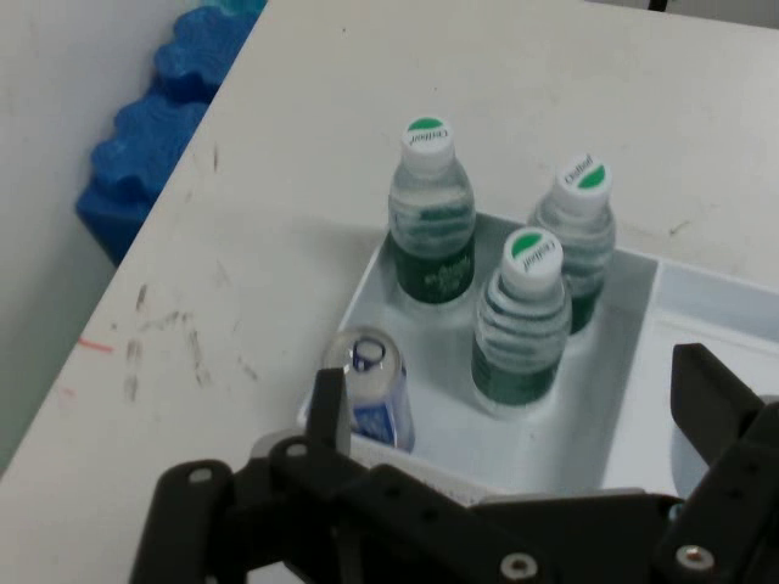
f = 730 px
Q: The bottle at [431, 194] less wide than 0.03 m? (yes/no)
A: no
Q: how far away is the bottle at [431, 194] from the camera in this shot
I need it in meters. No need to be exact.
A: The bottle at [431, 194] sits about 0.46 m away.
